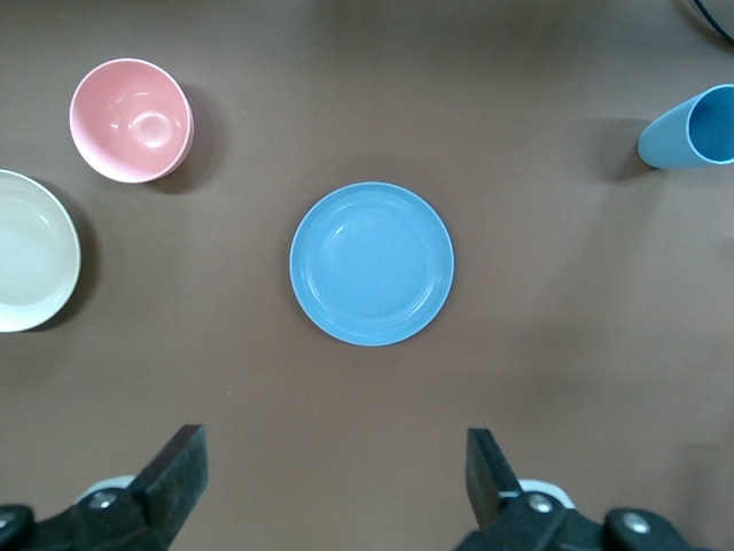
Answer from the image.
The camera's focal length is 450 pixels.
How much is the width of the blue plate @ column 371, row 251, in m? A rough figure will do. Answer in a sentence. The blue plate @ column 371, row 251 has a width of 0.20 metres.
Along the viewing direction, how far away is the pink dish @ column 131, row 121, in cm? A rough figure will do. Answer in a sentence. The camera sees the pink dish @ column 131, row 121 at a depth of 53 centimetres.
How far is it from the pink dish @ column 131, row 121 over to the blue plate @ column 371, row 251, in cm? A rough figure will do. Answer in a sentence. The distance separating the pink dish @ column 131, row 121 and the blue plate @ column 371, row 251 is roughly 33 centimetres.
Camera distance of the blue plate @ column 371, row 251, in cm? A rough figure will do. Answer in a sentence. The estimated depth of the blue plate @ column 371, row 251 from the camera is 56 centimetres.
